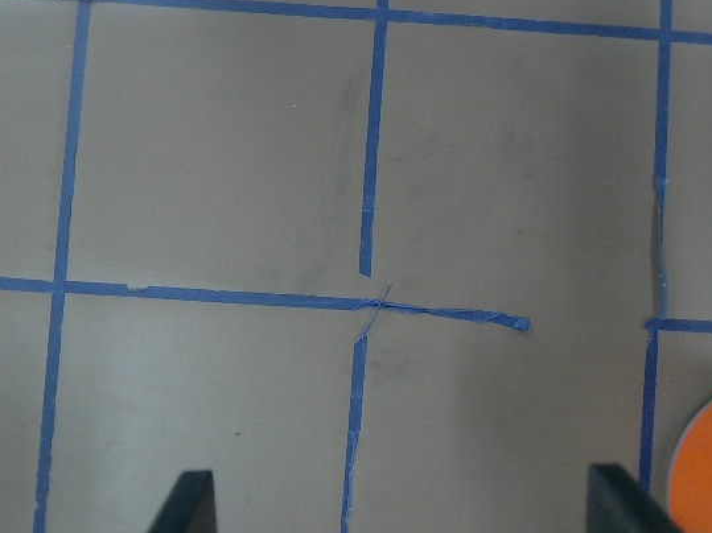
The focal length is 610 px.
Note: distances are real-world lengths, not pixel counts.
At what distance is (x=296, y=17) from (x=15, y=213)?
0.910ft

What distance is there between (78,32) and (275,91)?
16.7cm

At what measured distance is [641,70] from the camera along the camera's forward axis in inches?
19.97

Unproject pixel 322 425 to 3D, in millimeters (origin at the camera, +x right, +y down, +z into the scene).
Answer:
(-27, 128, 496)

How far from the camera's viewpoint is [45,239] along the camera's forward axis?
491 mm

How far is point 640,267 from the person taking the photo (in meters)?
0.51

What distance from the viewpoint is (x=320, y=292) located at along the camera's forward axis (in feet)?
1.63

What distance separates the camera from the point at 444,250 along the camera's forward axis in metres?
0.50

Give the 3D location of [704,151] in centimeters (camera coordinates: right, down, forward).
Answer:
(28.9, -9.6, 50.8)

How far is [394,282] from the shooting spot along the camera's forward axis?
0.50 meters

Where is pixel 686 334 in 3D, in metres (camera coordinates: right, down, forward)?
(0.271, 0.056, 0.506)

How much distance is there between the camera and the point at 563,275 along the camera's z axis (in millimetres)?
504

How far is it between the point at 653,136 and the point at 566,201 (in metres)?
0.09

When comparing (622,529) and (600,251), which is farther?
(600,251)

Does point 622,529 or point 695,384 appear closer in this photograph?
point 622,529

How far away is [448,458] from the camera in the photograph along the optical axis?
1.636 feet

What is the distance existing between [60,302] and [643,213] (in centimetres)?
48.0

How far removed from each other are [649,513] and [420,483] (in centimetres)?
39.8

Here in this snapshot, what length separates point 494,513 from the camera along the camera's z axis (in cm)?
49.9

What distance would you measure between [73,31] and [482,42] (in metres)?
0.33
